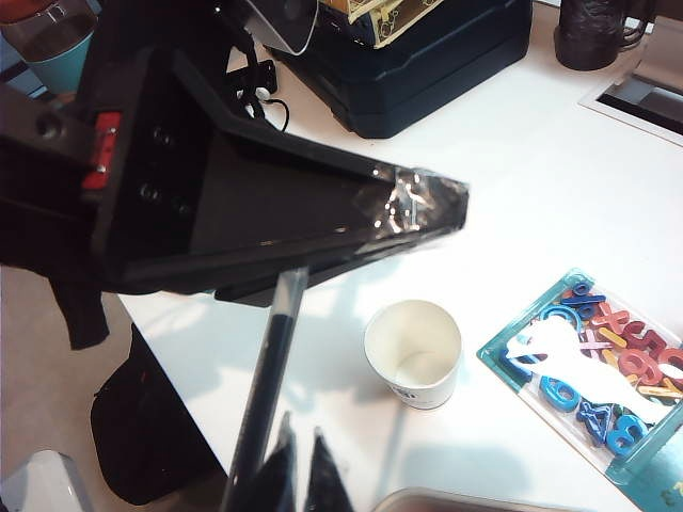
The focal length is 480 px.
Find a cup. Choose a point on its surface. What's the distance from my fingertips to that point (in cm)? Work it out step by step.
Where the fingertips would meet: pixel (302, 443), depth ≈ 9.6 cm
Cup: pixel (413, 351), depth ≈ 43.7 cm
Forward = object depth − fingertip depth = 43.7 − 9.6 = 34.1 cm
Right of the fingertips ≈ 6.8 cm
Down from the fingertips ≈ 5.0 cm
Distance = √(forward² + right² + down²) = √(34.1² + 6.8² + 5.0²) = 35.1 cm
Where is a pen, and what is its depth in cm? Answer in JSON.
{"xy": [273, 362], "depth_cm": 12.5}
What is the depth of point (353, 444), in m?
0.411
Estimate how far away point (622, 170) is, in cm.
51.0
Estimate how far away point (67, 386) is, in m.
1.480
